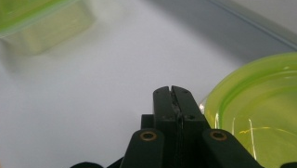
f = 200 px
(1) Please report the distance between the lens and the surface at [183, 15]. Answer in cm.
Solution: It's roughly 21.5 cm from the lens.
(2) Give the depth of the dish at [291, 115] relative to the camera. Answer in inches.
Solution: Close to 5.3 in.
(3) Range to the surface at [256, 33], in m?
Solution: It's roughly 0.188 m from the lens.
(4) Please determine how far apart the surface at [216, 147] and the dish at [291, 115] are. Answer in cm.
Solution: That's roughly 10.2 cm.
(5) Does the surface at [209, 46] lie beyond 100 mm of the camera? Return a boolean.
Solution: True
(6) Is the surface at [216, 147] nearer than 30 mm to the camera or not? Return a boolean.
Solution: False
